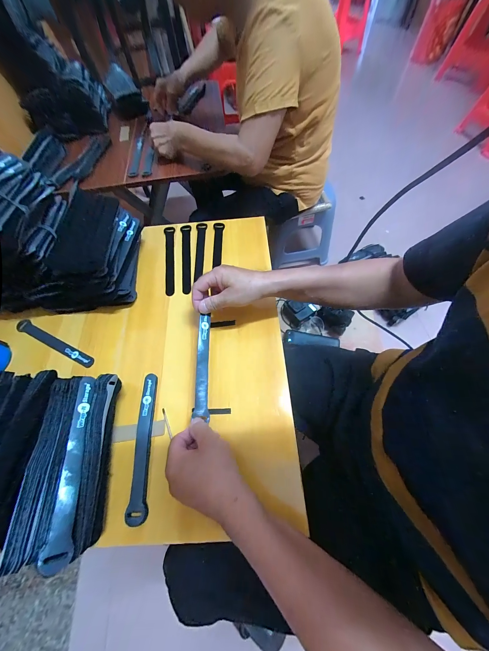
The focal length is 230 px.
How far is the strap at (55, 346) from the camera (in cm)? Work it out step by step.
Edges: (17, 323), (93, 364)
Actual size ≈ 16.5 cm
Size in the image = √((93 − 17)² + (364 − 323)²) = 86 px
Depth = focal length × actual size / size in the image = 230 × 16.5 / 86 = 44.1 cm
